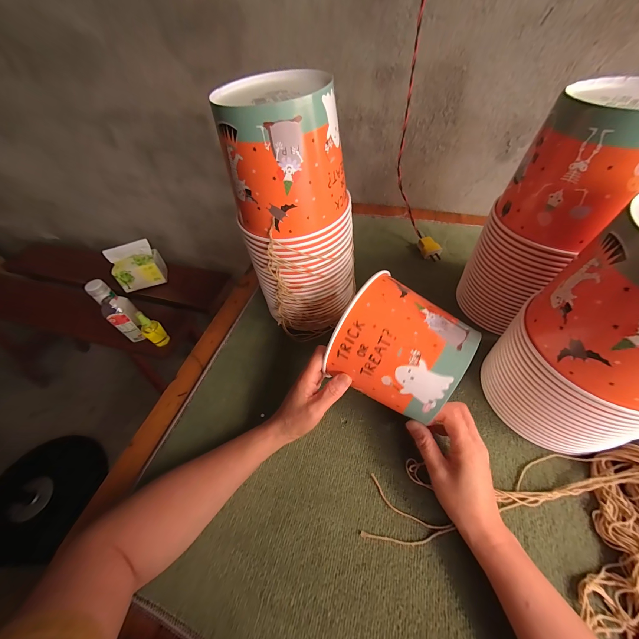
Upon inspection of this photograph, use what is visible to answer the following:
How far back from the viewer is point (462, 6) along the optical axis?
0.45m

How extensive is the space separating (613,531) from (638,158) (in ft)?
1.21

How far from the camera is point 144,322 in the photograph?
695mm

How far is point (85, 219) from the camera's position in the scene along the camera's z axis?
1150 millimetres

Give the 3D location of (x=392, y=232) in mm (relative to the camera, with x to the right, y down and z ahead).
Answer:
(172, -207, 648)

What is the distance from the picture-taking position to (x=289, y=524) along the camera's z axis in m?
0.32

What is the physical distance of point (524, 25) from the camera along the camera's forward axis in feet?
1.45

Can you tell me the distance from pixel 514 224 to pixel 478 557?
1.224 ft

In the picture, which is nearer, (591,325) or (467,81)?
(591,325)

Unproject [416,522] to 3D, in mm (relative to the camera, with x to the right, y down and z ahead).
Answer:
(110, 230, 309)

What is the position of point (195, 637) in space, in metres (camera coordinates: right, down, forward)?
(-0.124, 0.316, 0.272)

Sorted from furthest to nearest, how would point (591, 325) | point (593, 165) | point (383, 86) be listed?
point (383, 86) > point (593, 165) > point (591, 325)

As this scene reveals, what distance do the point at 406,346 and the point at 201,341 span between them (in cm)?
37.5

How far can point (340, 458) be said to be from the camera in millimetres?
358

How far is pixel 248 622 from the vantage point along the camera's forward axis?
0.894 feet

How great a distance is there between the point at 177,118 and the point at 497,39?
2.518 ft

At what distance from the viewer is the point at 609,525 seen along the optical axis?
28.6cm

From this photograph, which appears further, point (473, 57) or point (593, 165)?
point (473, 57)

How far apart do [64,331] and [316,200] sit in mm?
1439

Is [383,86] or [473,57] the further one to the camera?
[383,86]

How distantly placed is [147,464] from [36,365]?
1284mm

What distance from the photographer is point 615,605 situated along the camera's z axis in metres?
0.25

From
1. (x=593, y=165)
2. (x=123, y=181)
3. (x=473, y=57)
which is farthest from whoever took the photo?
(x=123, y=181)
